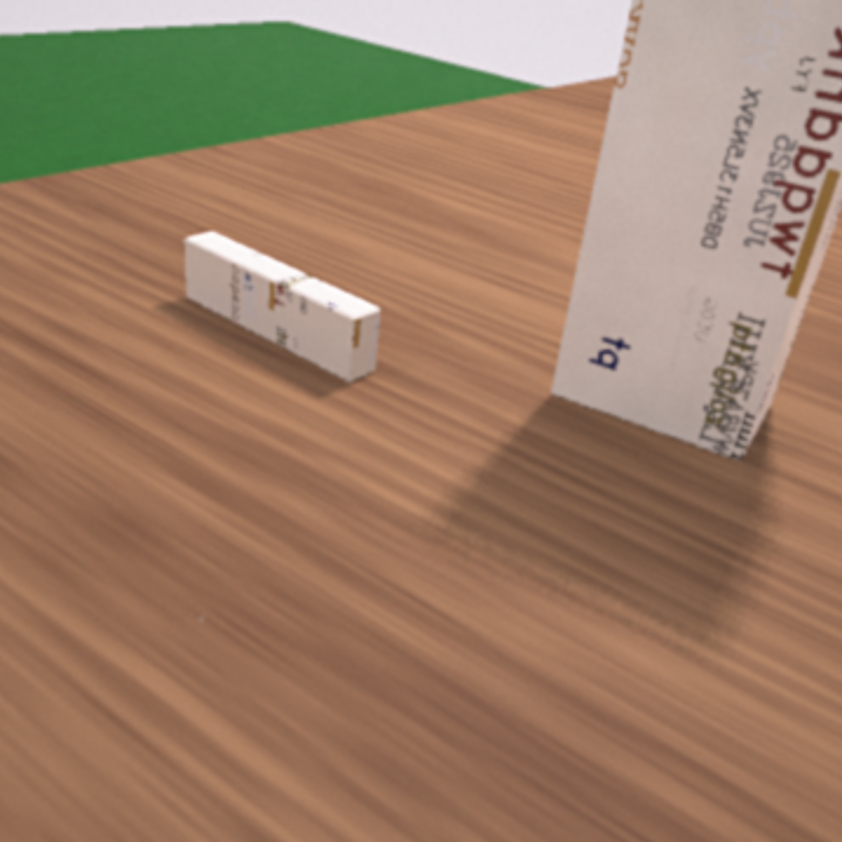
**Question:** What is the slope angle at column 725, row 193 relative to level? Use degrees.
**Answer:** 90 deg

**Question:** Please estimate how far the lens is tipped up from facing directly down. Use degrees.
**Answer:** 60 deg

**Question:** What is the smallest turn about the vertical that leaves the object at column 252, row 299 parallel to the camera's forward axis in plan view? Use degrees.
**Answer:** 53 deg

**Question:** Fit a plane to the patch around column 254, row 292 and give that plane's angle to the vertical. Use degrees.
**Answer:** 0 deg

